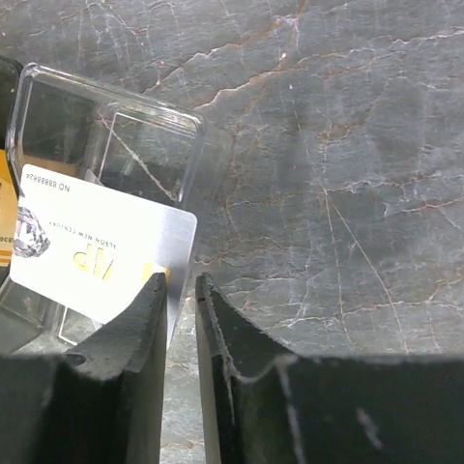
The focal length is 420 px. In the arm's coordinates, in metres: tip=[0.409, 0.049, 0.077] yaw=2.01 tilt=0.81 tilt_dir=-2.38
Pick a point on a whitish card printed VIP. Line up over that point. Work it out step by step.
Whitish card printed VIP: at (98, 237)
Where the gripper would land: (226, 248)
Gap right in the image ~ -0.034 m
Gap up in the image ~ 0.014 m
Image right, in the arm's axes = (cos(yaw), sin(yaw)) = (cos(2.01), sin(2.01)) = (-0.425, 0.905)
Image up, in the arm's axes = (-sin(yaw), cos(yaw)) = (-0.905, -0.425)
Move = gap right * image right + gap up * image up = -0.034 * (-0.425, 0.905) + 0.014 * (-0.905, -0.425) = (0.002, -0.037) m
Goal = tip + move = (0.409, 0.049) + (0.002, -0.037) = (0.411, 0.012) m
Length of the move = sqrt(0.002**2 + (-0.037)**2) = 0.037 m
Already lined up (within 0.02 m)? 0.037 >= 0.02, so no
